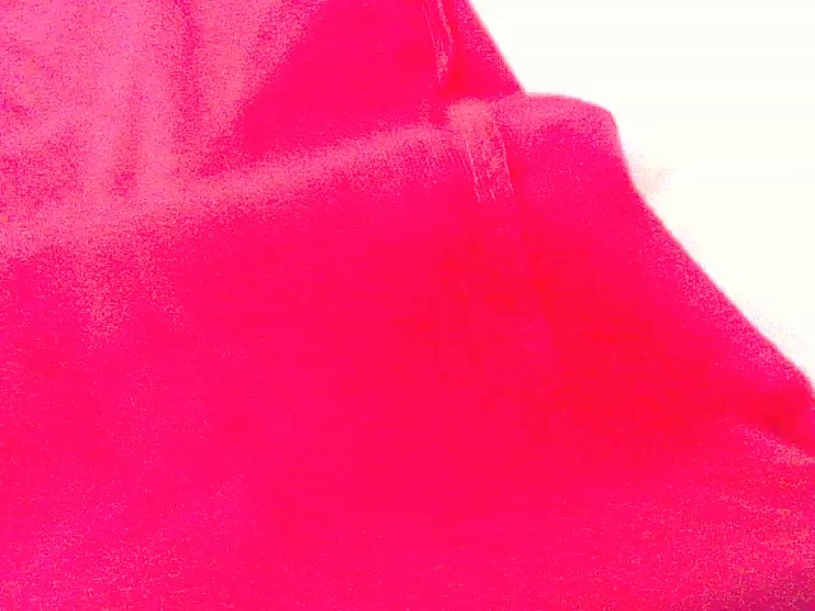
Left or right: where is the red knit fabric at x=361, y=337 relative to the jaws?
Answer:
Left
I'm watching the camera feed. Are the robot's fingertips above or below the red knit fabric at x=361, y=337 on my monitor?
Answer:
Below
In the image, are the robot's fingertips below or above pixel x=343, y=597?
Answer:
Above
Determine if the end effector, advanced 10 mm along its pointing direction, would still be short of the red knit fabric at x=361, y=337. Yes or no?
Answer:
Yes
